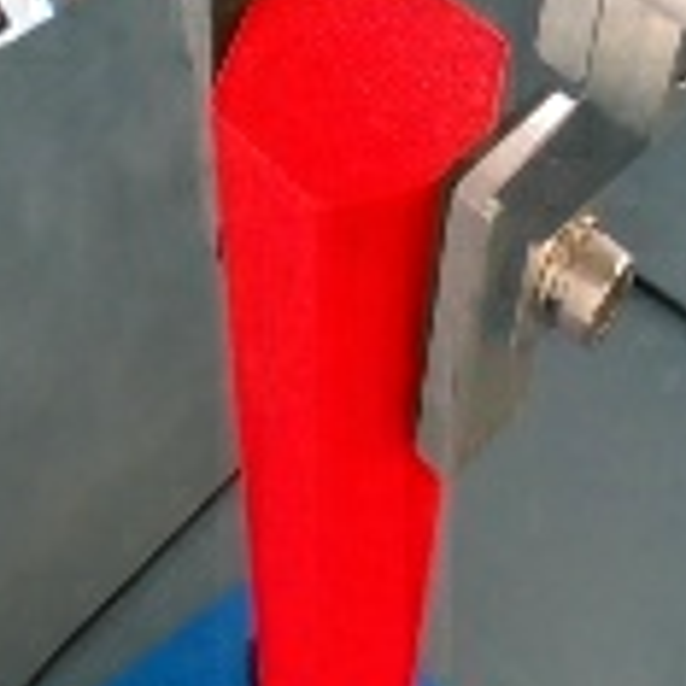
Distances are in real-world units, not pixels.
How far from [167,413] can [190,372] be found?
0.076ft

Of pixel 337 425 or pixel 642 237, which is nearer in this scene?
pixel 337 425

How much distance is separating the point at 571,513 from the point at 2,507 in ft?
1.01

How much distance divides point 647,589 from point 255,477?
15.35 inches

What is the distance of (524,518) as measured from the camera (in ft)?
1.70

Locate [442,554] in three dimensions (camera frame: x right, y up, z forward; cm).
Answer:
(5.5, -8.8, 50.3)

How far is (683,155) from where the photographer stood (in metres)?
0.63

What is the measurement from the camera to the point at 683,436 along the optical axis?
0.56m

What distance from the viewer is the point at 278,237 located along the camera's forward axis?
0.12 metres

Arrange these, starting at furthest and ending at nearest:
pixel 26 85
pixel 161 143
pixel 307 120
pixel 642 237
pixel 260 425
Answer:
pixel 642 237 > pixel 161 143 > pixel 26 85 > pixel 260 425 > pixel 307 120

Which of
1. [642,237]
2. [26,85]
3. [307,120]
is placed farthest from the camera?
[642,237]

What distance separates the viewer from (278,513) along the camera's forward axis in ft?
0.52

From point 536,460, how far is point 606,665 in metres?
0.11

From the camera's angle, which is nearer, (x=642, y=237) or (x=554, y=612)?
(x=554, y=612)

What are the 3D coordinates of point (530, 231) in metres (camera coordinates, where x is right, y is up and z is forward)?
(0.022, 0.010, 0.113)

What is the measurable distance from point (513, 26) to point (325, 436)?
0.59 meters

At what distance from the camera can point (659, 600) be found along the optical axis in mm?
492

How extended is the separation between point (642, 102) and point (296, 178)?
40mm

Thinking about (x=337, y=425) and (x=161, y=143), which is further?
(x=161, y=143)

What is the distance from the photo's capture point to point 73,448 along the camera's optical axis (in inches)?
18.22

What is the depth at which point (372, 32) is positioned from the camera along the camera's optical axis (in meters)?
0.13

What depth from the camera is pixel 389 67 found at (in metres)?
0.13

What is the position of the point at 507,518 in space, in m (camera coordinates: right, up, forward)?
(0.092, -0.075, 0.519)
